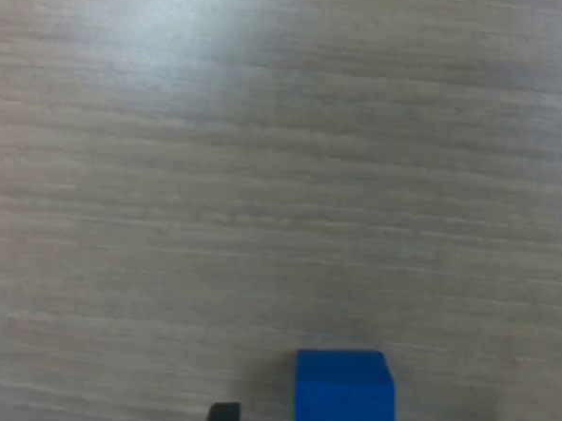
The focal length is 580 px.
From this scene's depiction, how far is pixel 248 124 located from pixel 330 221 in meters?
0.04

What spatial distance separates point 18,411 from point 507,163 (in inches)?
6.34

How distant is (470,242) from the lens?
0.17m

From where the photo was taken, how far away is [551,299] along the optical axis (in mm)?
169

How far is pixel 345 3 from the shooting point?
0.16 meters

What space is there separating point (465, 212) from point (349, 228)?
1.32 inches

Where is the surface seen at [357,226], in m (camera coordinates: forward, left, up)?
(0.169, -0.022, -0.005)

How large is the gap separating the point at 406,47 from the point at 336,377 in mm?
93

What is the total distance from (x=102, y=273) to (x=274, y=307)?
0.05 m

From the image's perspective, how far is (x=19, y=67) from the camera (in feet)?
0.55

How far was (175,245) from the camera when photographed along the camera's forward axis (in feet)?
0.56

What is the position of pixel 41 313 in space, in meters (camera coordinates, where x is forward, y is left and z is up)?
(0.174, 0.071, -0.030)

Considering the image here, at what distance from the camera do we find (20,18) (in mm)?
167

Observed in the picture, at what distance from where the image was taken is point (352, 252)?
169mm

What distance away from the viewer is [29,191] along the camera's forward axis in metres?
0.17

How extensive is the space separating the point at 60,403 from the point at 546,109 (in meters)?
0.17

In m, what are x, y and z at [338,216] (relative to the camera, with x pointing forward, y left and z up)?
(0.169, -0.017, -0.002)

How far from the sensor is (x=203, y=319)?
0.565ft
